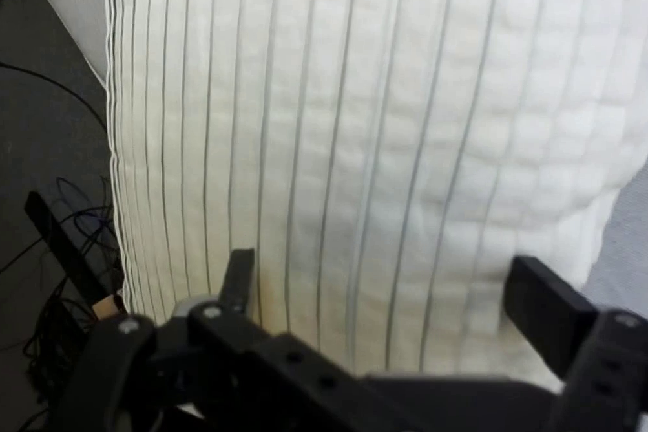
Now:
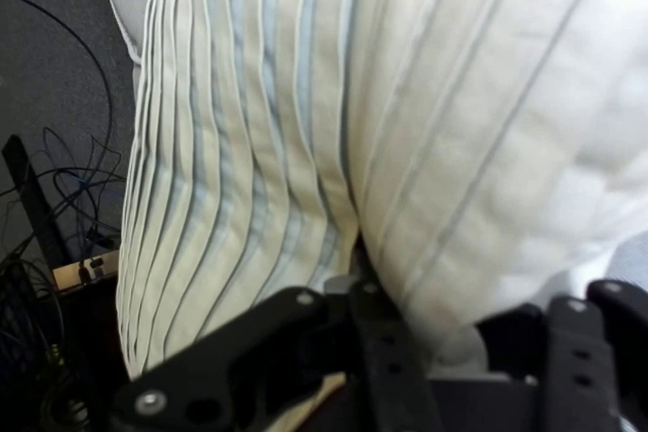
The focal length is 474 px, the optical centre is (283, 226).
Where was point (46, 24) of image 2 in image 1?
[39, 84]
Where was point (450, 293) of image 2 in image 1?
moved
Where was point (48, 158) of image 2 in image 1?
[66, 204]
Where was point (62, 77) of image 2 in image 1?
[64, 129]
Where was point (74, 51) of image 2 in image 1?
[69, 103]
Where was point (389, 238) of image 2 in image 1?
moved
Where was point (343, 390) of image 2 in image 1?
on the gripper
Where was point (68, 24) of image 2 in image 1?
[58, 80]
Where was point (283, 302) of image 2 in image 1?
on the gripper
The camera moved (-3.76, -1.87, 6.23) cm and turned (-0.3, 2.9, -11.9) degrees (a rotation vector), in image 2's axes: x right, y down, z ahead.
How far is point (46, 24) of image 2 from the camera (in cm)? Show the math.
Same point in image 1: (39, 84)
Lens distortion: small
With the camera's turn undone = (39, 84) rotated by (0.3, -2.9, 11.9) degrees = (44, 26)
Parallax in x = 44 − 46 = -2 px, too small to triangulate
Depth by eye ≈ 125.3 cm
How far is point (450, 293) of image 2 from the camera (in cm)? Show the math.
Same point in image 1: it moved, so can't triangulate
Depth by eye ≈ 11.5 cm
